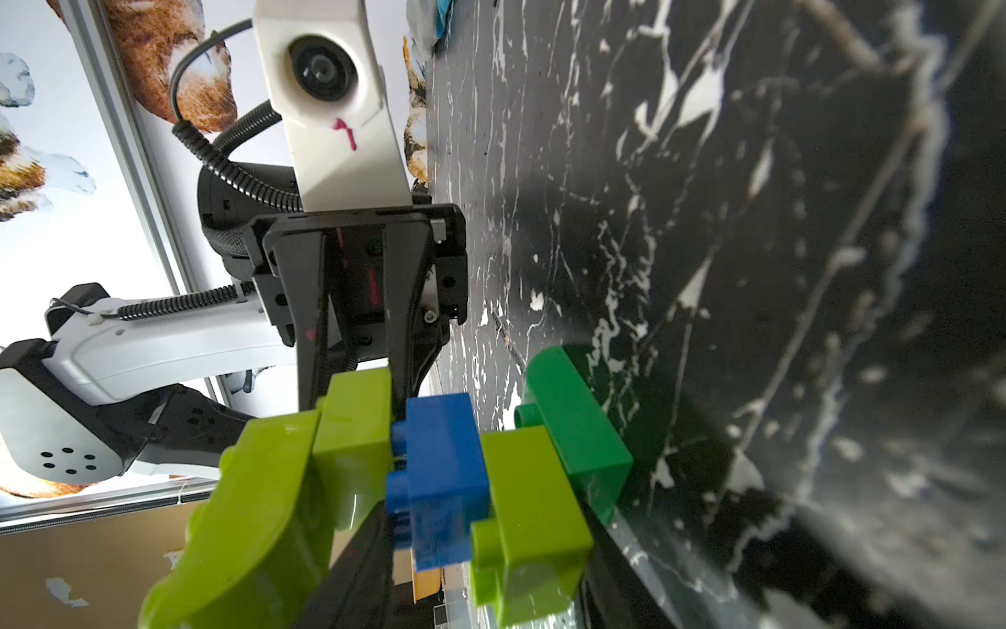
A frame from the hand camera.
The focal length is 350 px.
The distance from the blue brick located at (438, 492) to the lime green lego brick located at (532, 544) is 20 millimeters.
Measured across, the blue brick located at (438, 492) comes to 21 millimeters.
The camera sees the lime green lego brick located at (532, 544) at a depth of 64 millimeters.
